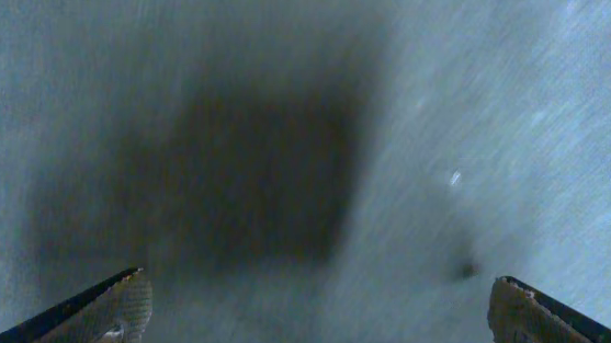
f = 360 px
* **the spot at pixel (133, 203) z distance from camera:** 11.0 centimetres
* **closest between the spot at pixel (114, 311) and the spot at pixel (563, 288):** the spot at pixel (114, 311)
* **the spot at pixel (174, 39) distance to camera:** 10.0 centimetres
